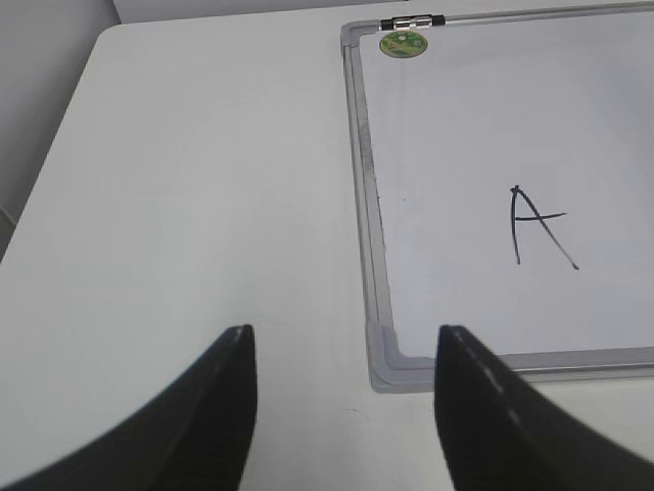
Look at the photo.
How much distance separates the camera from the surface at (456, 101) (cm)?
51.6 centimeters
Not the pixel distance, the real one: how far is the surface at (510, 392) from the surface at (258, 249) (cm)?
34.6 centimeters
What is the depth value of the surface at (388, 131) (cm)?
49.6 centimeters
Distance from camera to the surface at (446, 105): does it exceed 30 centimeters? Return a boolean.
True
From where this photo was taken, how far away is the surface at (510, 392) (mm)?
86 millimeters
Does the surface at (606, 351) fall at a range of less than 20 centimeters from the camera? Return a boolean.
False
